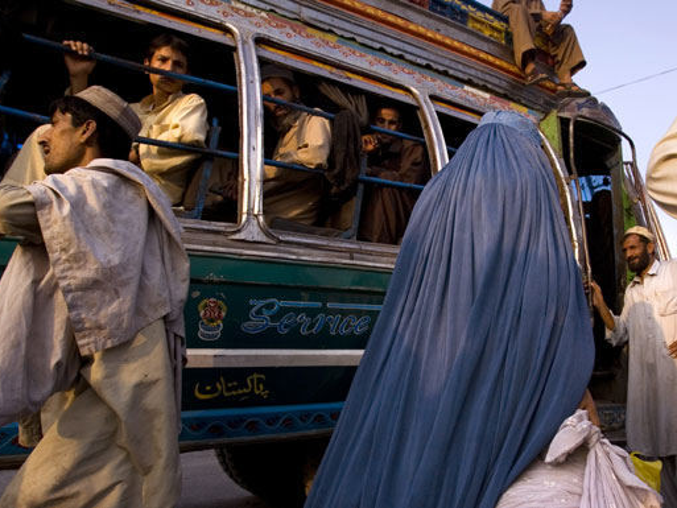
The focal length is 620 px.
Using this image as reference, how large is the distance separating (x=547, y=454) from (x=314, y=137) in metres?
2.51

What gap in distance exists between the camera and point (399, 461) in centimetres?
152

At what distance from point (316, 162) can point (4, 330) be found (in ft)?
6.75

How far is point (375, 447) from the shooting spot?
158 cm

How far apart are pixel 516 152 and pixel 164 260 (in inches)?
46.7

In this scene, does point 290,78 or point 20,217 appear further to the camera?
point 290,78

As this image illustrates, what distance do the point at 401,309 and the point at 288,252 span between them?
1.48m

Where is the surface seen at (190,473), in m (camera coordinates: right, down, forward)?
(-1.23, 1.83, 5.20)

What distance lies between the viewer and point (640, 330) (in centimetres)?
429

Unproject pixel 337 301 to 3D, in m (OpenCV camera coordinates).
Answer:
(-0.01, 0.25, 3.31)

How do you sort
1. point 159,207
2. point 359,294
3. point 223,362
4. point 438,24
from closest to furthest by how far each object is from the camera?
point 159,207 < point 223,362 < point 359,294 < point 438,24

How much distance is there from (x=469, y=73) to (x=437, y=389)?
3.51 m

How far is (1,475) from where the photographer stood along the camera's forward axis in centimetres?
503

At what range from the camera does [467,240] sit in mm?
1631

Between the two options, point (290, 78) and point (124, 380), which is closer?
point (124, 380)

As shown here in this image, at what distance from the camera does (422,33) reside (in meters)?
4.26

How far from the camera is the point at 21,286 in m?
1.82

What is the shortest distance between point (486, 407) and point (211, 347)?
65.7 inches

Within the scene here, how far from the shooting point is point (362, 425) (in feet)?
5.54

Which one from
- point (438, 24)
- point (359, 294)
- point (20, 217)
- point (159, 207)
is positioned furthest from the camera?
point (438, 24)

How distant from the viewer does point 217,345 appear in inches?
112

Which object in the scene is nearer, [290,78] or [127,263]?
[127,263]

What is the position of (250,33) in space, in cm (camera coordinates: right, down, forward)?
(-48, -119, 337)
